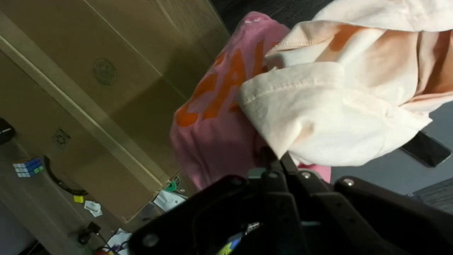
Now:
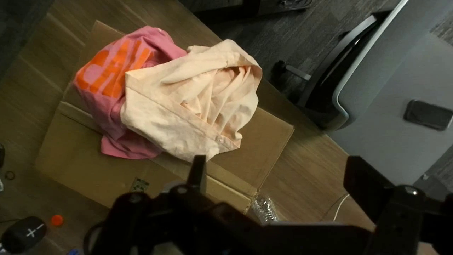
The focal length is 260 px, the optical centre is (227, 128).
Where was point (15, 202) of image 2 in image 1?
out of view
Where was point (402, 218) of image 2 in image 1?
on the gripper
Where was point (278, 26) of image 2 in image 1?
out of view
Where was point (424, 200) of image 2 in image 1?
on the gripper
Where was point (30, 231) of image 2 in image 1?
out of view
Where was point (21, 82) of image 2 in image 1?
out of view
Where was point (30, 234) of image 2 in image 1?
out of view
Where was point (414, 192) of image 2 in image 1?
on the gripper
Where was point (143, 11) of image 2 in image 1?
out of view
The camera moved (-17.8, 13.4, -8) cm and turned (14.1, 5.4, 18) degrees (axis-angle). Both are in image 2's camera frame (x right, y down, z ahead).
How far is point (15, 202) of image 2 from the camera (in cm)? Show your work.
Match in image 1: out of view, so can't triangulate
Depth by eye ≈ 89.2 cm
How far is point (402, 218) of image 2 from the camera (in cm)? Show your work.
Match in image 1: it moves with the camera, so can't triangulate
Depth by eye ≈ 8.9 cm
